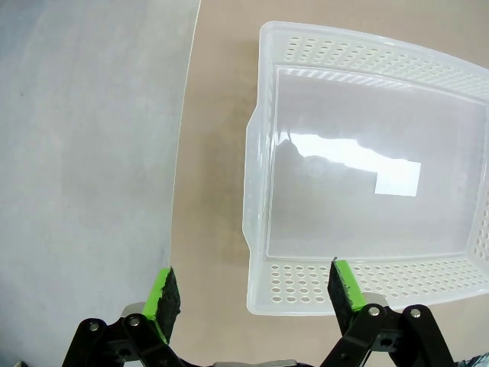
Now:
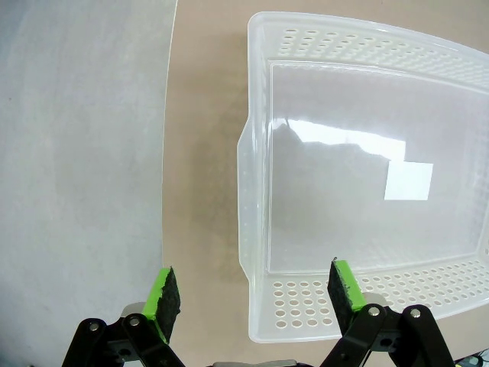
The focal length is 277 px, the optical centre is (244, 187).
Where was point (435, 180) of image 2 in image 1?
[423, 178]
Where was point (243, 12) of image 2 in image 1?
[255, 23]
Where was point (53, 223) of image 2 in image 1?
[57, 221]
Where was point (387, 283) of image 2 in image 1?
[378, 272]
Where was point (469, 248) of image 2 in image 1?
[458, 247]
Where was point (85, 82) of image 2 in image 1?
[98, 85]
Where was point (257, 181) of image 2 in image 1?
[261, 159]
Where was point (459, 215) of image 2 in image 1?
[447, 213]
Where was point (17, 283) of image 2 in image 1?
[16, 278]
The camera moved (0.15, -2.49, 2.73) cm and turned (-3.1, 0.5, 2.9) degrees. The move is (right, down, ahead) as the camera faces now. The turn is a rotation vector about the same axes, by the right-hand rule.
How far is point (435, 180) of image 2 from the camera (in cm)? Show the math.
Same point in image 1: (423, 178)
Lens distortion: too large to triangulate
Depth by eye: about 21.8 cm
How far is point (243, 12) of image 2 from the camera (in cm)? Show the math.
Same point in image 1: (255, 23)
Lens distortion: too large to triangulate
Depth by eye: about 18.7 cm
